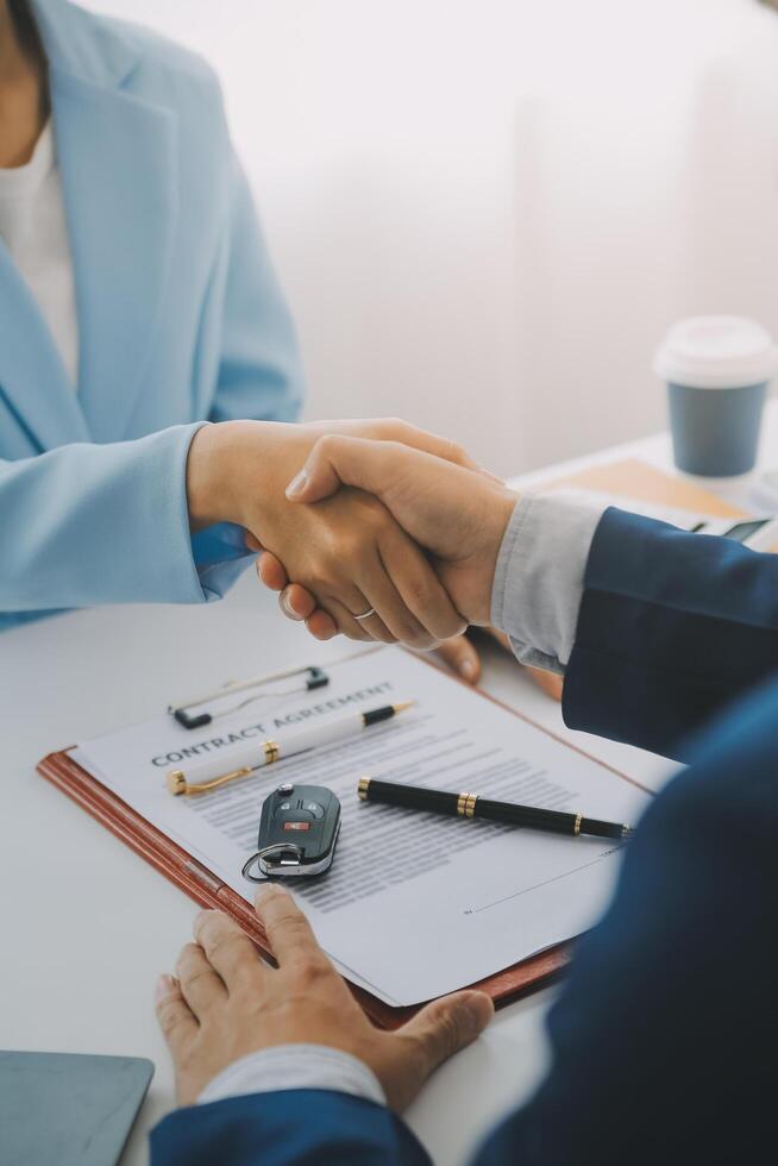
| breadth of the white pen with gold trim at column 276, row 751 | 0.5 inches. |
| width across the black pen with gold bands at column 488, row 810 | 0.4 inches. |
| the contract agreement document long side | 10.7 inches. |
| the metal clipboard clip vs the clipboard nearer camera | The clipboard. |
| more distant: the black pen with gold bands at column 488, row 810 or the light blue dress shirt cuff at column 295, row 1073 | The black pen with gold bands. |
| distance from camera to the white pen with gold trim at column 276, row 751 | 41.2 inches. |
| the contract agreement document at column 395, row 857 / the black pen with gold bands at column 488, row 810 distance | 2.2 inches. |
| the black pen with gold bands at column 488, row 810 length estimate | 5.5 inches. |
